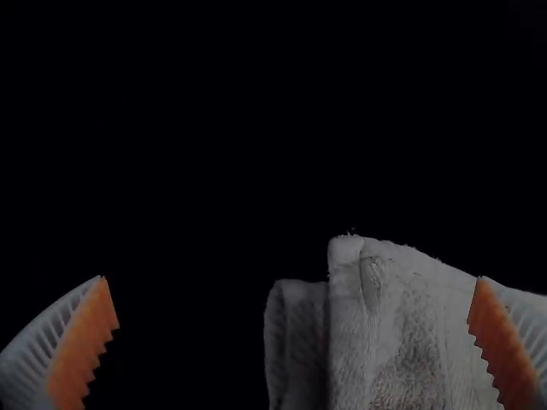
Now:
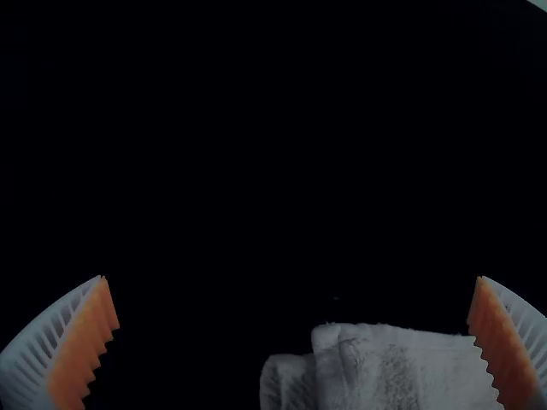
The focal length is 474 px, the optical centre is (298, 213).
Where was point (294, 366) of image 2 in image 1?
[305, 291]
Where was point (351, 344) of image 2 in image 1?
[375, 262]
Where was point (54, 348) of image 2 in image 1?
on the gripper
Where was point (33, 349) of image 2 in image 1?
on the gripper
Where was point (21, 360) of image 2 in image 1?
on the gripper
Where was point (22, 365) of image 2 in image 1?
on the gripper
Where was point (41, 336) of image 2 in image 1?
on the gripper
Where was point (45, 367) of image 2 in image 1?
on the gripper
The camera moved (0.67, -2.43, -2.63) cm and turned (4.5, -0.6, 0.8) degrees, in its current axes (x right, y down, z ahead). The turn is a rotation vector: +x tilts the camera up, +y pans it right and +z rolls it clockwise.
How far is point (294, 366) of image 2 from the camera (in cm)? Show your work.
In image 1: (305, 291)
Lens distortion: too large to triangulate
Depth: about 19.8 cm
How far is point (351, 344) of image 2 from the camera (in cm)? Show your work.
In image 1: (375, 262)
Lens distortion: too large to triangulate
Depth: about 18.9 cm
